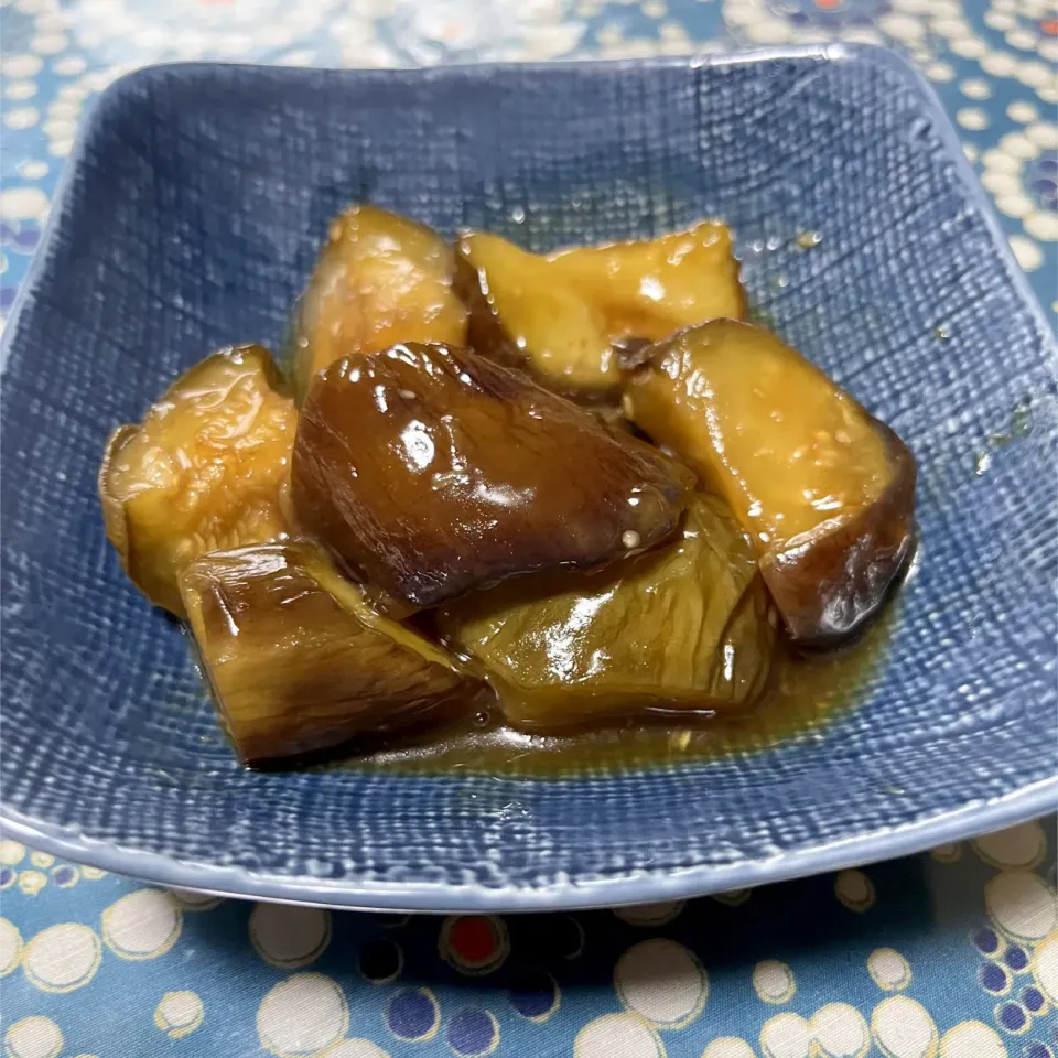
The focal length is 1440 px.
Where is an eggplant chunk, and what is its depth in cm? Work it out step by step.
Position in the image: (470, 476)
Opposite edges: (294, 450), (681, 506)
Size in the image = sqrt((681 - 294)^2 + (506 - 450)^2) = 391 px
Actual size ≈ 5.0 cm
Depth = focal length * actual size / size in the image = 1440 * 5.0 / 391 = 18.4 cm
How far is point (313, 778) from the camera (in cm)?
18.4
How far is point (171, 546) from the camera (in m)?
0.20
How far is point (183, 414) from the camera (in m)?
0.21
